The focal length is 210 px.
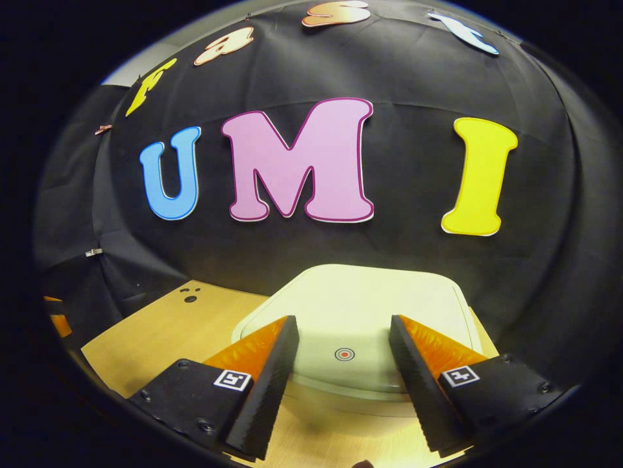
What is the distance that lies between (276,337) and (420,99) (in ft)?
1.52

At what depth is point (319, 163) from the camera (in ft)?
1.29

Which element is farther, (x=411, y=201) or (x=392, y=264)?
(x=392, y=264)

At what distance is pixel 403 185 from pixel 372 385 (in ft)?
1.22

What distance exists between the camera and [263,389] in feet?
0.21

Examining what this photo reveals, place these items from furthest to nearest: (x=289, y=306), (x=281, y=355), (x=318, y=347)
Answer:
1. (x=289, y=306)
2. (x=318, y=347)
3. (x=281, y=355)

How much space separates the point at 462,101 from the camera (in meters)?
0.24

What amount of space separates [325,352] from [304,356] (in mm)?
16

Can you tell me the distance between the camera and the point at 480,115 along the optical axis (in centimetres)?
24.0

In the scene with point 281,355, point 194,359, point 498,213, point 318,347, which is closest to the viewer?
point 281,355

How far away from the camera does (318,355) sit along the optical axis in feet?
0.42

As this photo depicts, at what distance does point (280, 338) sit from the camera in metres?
0.12

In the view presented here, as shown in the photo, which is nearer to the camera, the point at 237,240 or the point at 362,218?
the point at 362,218

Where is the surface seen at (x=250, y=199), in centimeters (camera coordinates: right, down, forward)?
(-14.6, -9.3, 47.5)

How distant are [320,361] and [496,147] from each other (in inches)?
19.31

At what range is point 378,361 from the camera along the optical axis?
0.372 ft

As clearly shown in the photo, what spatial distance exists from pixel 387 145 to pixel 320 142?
13.2 cm

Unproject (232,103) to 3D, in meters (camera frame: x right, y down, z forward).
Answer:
(-0.212, -0.363, 0.389)

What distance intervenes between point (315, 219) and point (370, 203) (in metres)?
0.12

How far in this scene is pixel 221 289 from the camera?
2.391 feet

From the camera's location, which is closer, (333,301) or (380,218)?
(333,301)

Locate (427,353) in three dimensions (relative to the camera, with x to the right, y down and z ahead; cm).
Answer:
(6.1, 7.4, 8.2)

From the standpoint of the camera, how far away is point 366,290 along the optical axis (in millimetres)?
215
